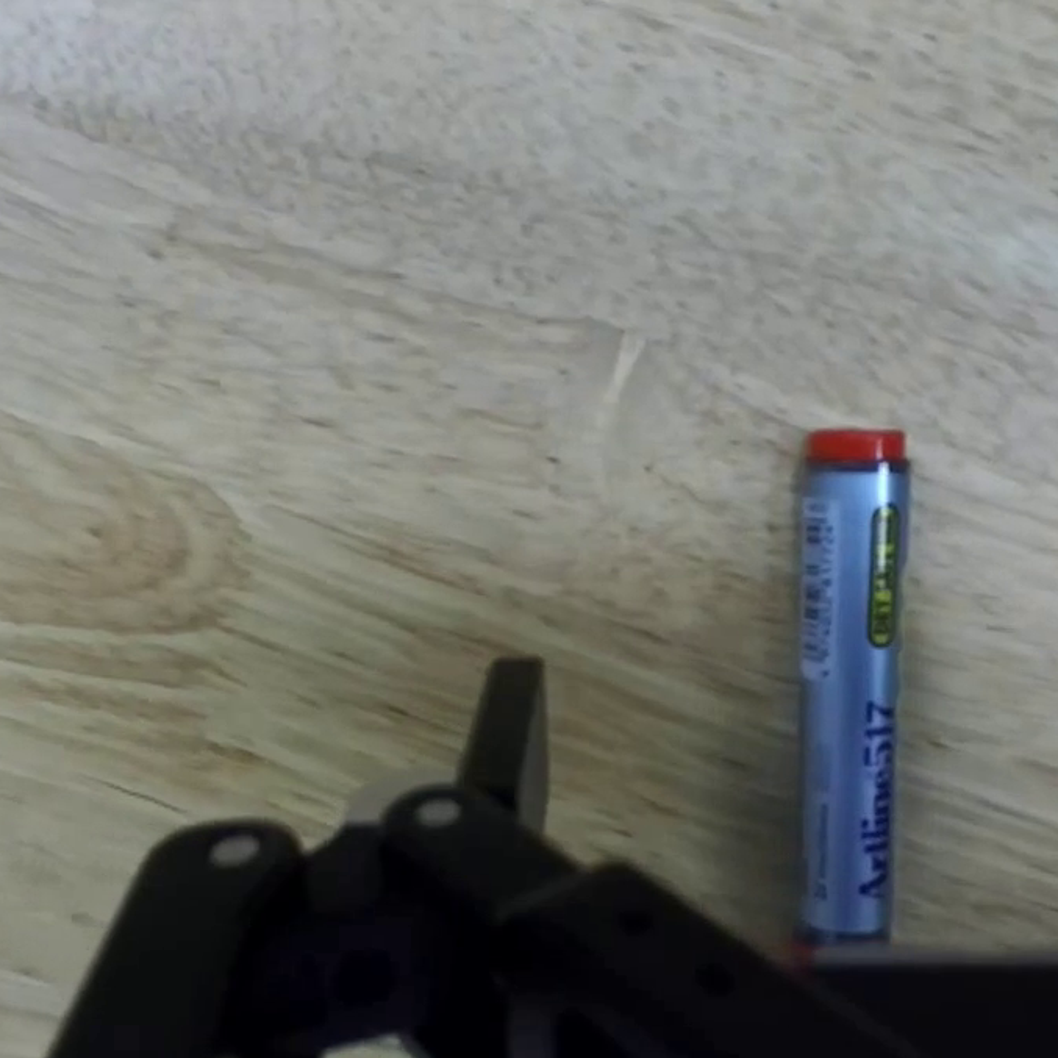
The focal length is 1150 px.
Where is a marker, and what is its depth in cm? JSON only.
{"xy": [854, 658], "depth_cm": 19.7}
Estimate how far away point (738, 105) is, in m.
0.203
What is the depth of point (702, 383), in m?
0.209
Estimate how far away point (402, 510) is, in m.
0.210
